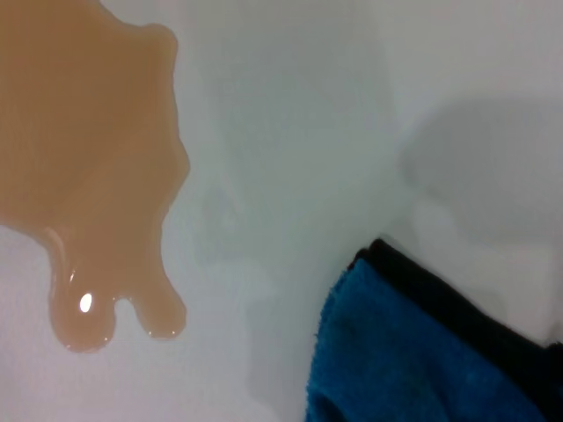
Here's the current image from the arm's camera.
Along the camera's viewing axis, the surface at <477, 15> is 19.4 centimeters out.
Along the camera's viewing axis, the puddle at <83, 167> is 18.3 centimeters out.
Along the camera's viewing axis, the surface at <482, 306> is 19.0 centimeters out.
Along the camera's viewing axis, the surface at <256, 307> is 18.6 centimeters out.
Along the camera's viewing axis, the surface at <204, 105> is 18.7 centimeters out.
